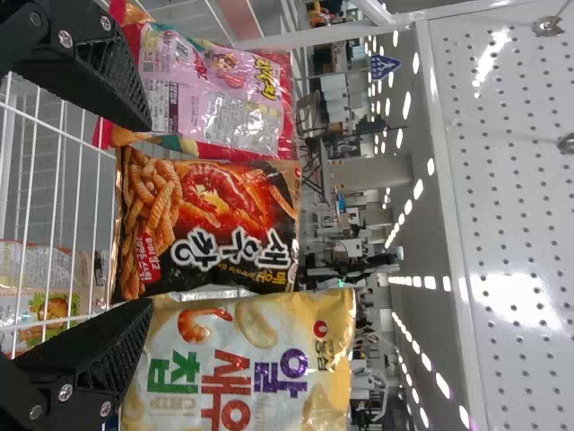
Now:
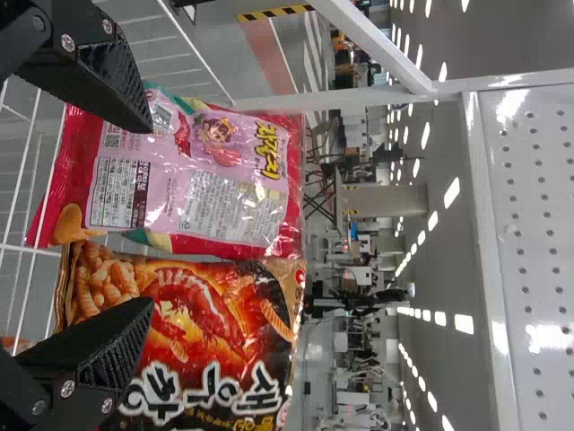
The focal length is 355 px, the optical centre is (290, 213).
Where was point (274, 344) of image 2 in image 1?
[282, 217]
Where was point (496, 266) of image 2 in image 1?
[445, 149]
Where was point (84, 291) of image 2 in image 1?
[138, 181]
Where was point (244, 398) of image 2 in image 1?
[263, 253]
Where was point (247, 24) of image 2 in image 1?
[224, 2]
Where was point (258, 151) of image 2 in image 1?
[258, 77]
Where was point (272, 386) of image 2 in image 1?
[283, 248]
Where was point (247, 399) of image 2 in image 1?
[266, 255]
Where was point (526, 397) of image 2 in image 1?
[468, 237]
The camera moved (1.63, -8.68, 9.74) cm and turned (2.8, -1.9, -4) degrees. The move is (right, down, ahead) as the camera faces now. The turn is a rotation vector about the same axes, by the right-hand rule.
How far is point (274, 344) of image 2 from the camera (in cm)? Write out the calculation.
Match in image 1: (282, 217)
Lens distortion: small
Without the rotation = (282, 217) rotated by (-2.8, 1.9, 4) degrees = (293, 234)
Disparity in y = 234 - 344 = -110 px
Pixels from centre = 234 - 213 = 21 px
Depth = (focal length * move down - pixels from centre * move ahead) / disparity = (355 * (-8.68) - 21 * 9.74) / (-110) = (-3081.4 - 204.54) / (-110) = -3285.94 / (-110) = 29.9 cm
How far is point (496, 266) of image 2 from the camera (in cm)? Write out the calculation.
Match in image 1: (445, 149)
Lens distortion: small
Without the rotation = (445, 149) rotated by (-2.8, 1.9, 4) degrees = (462, 177)
Disparity in y = 177 - 266 = -89 px
Pixels from centre = 177 - 213 = -36 px
Depth = (focal length * move down - pixels from centre * move ahead) / disparity = (355 * (-8.68) - (-36) * 9.74) / (-89) = (-3081.4 - (-350.64)) / (-89) = -2730.76 / (-89) = 30.7 cm
